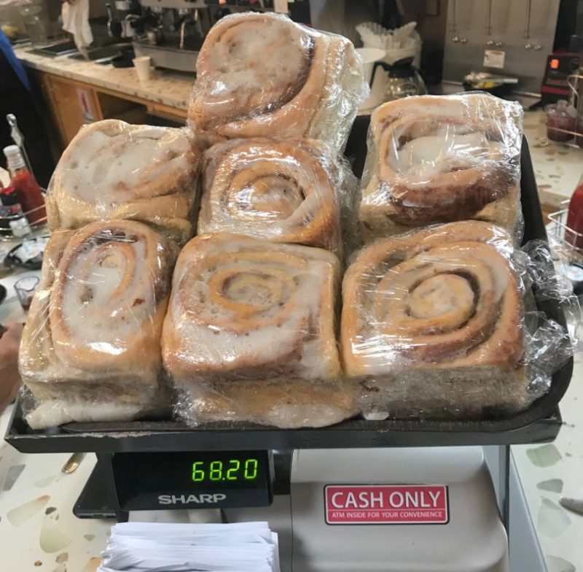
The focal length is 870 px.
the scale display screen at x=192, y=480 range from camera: 0.66 metres.
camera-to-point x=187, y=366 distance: 0.64 metres.
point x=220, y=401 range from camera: 0.65 metres.
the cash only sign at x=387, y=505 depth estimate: 0.66 metres.
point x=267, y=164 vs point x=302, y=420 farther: Point x=267, y=164.
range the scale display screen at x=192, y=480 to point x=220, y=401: 0.06 metres.
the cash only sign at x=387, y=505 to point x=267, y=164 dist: 0.31 metres.
